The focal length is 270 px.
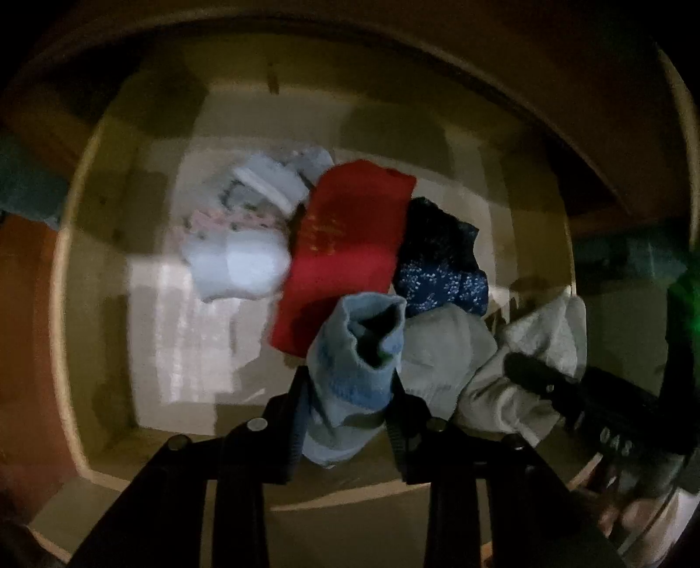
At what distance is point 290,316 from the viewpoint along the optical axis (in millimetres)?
152

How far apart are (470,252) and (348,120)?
0.150 m

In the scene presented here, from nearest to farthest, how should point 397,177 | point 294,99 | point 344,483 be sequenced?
point 344,483 < point 397,177 < point 294,99

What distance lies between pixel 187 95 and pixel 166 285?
164mm

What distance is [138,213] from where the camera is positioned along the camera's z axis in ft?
0.461

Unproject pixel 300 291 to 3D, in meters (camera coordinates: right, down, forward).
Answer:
(-0.025, -0.005, 0.149)

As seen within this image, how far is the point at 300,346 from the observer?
0.152 metres

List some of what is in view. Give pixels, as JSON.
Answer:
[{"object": "open wooden drawer", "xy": [61, 305]}]

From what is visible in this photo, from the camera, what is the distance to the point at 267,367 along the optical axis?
6.61 inches

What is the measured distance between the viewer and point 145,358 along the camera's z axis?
0.141 metres

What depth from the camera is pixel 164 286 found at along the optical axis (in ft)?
0.486

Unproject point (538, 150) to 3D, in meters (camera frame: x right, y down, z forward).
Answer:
(0.199, -0.156, 0.192)

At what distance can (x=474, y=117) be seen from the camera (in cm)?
19.1

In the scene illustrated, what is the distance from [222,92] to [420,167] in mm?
187

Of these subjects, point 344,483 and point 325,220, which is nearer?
point 344,483

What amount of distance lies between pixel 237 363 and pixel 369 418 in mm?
103

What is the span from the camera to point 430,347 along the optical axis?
0.158m

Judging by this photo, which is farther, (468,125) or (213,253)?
(468,125)
